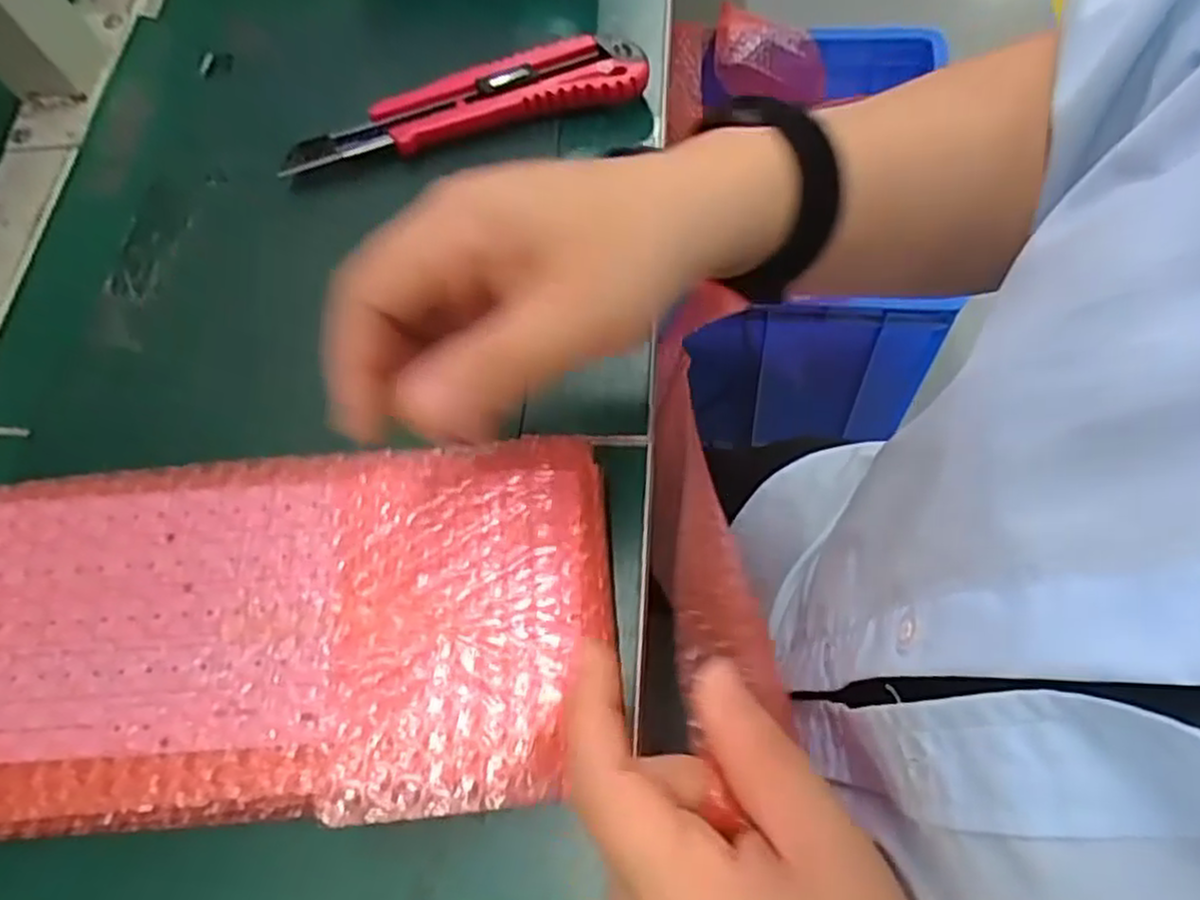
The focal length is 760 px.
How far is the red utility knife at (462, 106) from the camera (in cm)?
37.4
